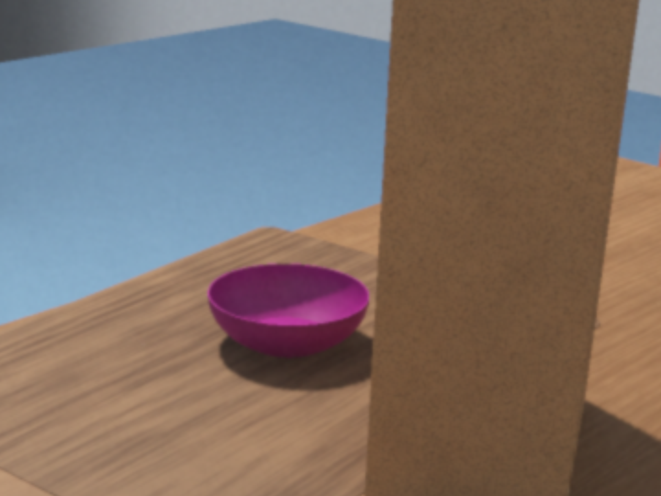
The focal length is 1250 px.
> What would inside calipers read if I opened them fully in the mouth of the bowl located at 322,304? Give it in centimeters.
10.1
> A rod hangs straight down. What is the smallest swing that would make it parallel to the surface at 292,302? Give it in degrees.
47
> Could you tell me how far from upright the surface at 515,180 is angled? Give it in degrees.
0
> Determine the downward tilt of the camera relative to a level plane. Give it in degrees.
20
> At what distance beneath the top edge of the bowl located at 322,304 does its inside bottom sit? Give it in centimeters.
3.0
